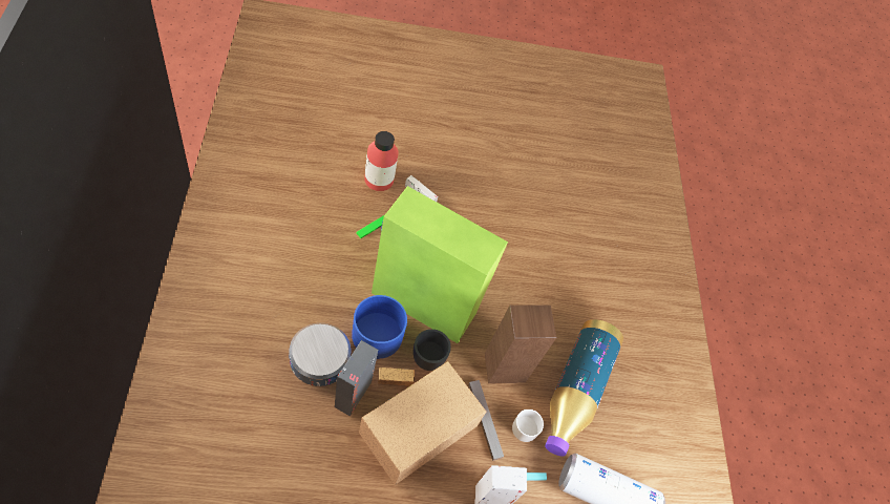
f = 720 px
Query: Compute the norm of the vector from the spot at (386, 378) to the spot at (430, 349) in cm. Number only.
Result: 8.5
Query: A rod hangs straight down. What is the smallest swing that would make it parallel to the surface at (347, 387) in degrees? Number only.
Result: 1
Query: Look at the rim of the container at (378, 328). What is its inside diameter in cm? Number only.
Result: 7.1
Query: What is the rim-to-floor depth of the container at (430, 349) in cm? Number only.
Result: 3.1
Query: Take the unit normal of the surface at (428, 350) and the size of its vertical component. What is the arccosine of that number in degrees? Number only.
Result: 0
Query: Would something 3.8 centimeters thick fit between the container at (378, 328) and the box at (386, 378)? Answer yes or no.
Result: No.
